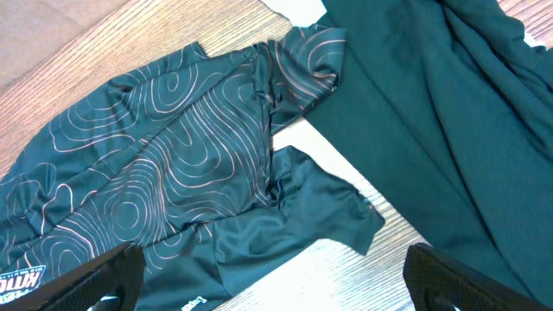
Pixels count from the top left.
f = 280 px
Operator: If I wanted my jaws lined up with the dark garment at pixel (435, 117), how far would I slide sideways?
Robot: right: 17 centimeters
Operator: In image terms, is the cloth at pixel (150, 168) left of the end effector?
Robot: yep
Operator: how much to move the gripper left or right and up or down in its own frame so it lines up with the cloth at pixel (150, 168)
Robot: left: 17 centimeters / down: 10 centimeters
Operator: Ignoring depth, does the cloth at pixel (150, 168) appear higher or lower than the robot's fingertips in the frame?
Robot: higher
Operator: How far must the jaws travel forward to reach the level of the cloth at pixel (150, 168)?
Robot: 26 centimeters
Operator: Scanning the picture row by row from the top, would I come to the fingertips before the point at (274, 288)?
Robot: yep
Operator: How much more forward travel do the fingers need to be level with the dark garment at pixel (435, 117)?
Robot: 21 centimeters
